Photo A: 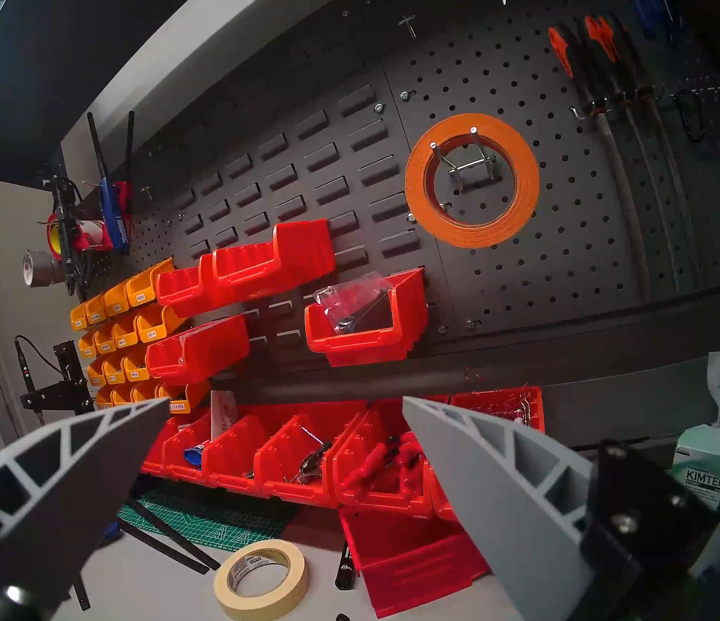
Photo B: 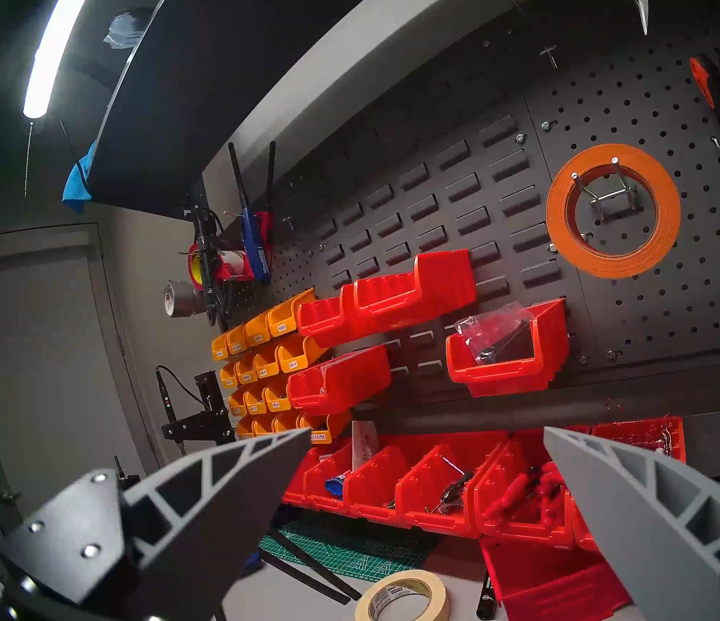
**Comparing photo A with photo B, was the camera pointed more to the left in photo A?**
no

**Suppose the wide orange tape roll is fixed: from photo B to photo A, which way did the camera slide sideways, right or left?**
right

